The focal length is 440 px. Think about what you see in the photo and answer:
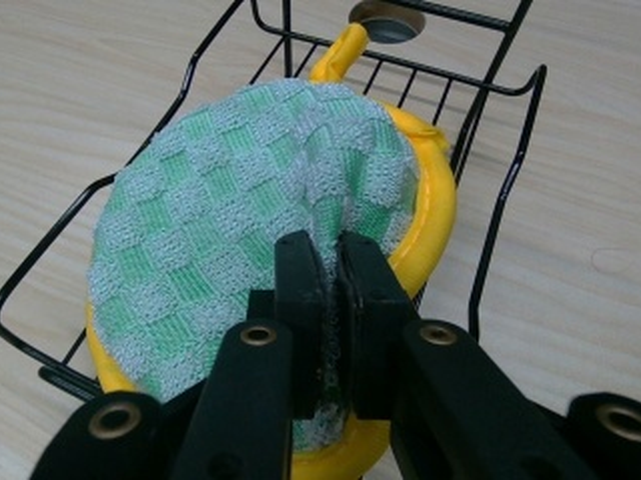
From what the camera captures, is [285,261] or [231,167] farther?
[231,167]

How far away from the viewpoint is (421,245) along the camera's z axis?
0.411 feet

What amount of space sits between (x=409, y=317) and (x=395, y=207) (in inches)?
1.98

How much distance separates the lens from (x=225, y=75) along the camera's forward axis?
0.870 ft

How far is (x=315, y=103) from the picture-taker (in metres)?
0.13

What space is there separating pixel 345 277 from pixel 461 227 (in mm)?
145

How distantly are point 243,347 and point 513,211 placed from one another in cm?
19.2

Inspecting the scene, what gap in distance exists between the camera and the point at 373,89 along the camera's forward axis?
262mm

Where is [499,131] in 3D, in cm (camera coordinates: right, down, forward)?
(9.9, -6.1, 25.0)

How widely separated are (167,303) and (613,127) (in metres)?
0.26

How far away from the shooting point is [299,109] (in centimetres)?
13.3

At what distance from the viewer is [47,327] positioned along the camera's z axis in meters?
0.18

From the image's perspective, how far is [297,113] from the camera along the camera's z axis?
132 millimetres

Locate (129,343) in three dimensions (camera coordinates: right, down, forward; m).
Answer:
(-0.049, 0.026, 0.107)

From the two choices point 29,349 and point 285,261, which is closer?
point 285,261

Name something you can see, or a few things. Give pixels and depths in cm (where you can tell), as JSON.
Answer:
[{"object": "round pot holder", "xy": [249, 241], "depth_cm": 11.2}, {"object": "black wire basket", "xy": [503, 191]}]

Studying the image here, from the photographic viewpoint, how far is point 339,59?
180mm

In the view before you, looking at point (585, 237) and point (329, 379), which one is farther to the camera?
point (585, 237)
